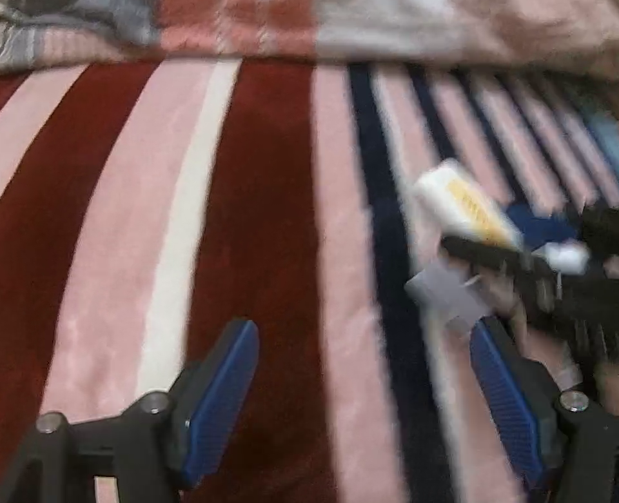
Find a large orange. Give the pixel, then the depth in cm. The camera can't see the large orange from here.
Point column 289, row 429 is how far from the camera? About 17.7 cm.
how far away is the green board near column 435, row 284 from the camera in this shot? No green board in view, so I can't say.
Where in the image do you see a pale scrap, and how far from the camera (in cm)? column 444, row 293, 23.1 cm
